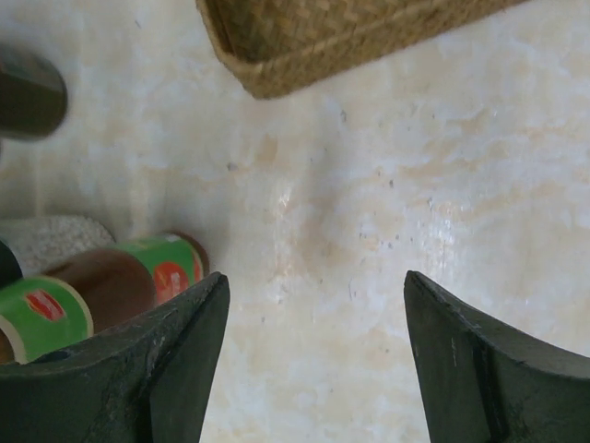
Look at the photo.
(1) which one closer to camera, pixel (309, 55) or pixel (479, 113)?
Solution: Pixel (309, 55).
(2) Can you see whether pixel (373, 335) or pixel (126, 333) is farther from the camera?
Solution: Pixel (373, 335).
(3) Guess how far pixel (237, 398) is from the lens.
Solution: 0.299 meters.
(4) the depth at pixel (122, 152)?
Solution: 0.295 meters.
(5) Let me know the depth of pixel (515, 66).
Solution: 0.252 meters.
